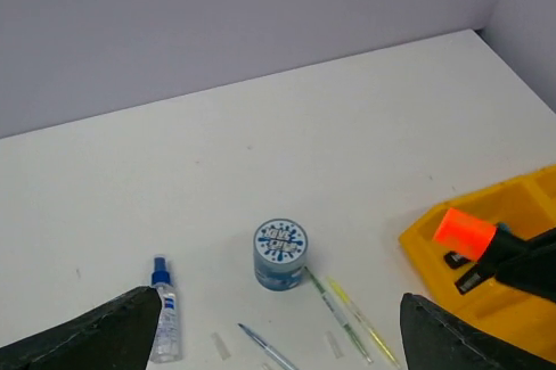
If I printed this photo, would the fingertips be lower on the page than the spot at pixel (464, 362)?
No.
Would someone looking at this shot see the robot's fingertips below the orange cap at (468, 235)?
Yes.
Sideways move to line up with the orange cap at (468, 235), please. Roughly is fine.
It comes to 12 cm to the right.
